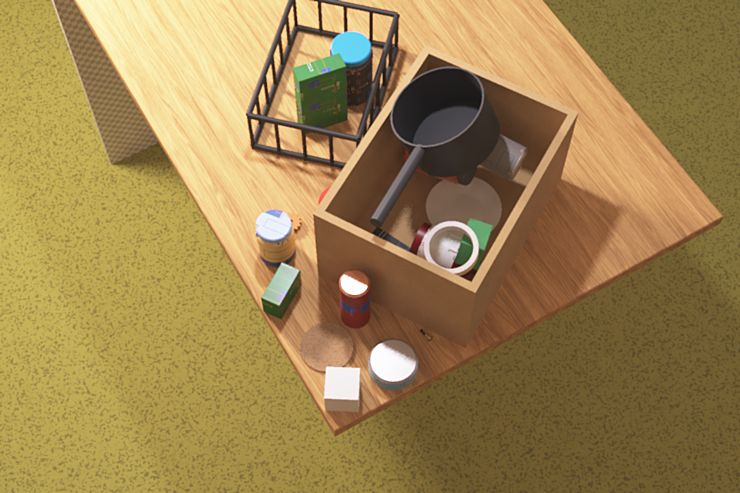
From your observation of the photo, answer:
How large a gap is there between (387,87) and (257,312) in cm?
100.4

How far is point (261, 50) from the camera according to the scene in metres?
2.420

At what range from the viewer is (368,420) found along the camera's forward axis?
3.042 m

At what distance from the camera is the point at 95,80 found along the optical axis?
3.084 metres

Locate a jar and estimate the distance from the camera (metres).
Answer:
[275,238], 2.095 metres

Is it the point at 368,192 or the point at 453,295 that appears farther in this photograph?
the point at 368,192

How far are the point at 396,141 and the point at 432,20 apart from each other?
1.227 feet

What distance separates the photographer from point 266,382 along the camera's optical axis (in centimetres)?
309.2

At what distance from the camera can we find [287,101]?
2.361 metres

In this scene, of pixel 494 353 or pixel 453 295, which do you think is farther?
pixel 494 353

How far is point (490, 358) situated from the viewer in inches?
122.98

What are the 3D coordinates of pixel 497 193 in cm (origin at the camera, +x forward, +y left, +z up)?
(225.6, -24.0, 9.9)

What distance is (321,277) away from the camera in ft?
7.137

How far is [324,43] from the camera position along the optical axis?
7.969ft

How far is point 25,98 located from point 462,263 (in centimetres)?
189.8

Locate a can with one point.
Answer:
(354, 298)

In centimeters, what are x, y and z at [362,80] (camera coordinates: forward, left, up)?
(228.3, 1.4, 31.6)

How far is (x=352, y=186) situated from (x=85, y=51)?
1.191 meters

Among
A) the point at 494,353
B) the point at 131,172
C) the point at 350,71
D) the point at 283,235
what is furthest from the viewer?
the point at 131,172
